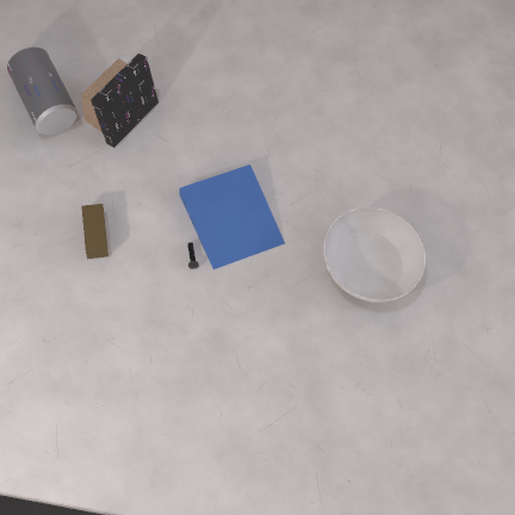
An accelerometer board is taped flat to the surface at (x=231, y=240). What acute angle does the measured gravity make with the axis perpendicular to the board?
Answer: 9 deg
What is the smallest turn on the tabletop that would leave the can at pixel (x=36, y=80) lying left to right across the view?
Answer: 61 deg
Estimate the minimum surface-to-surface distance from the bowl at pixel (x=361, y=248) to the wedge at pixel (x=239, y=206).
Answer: 5.8 centimetres
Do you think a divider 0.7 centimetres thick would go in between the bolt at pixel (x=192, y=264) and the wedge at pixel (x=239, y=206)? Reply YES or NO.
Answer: YES
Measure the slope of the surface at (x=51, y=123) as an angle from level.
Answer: 90 deg
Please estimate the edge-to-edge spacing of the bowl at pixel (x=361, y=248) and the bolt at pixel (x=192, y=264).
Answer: 17.0 centimetres
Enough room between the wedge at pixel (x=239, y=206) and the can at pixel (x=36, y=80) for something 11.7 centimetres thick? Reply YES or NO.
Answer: YES
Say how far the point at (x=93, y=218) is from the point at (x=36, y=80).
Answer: 22.5 centimetres
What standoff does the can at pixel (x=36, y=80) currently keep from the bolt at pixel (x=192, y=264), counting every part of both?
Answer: 25.4 centimetres
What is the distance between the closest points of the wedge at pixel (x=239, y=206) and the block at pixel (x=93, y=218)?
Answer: 11.2 centimetres
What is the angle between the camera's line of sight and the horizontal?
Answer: 65 deg
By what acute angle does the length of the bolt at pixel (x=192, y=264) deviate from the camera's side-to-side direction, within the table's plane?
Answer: 80 deg
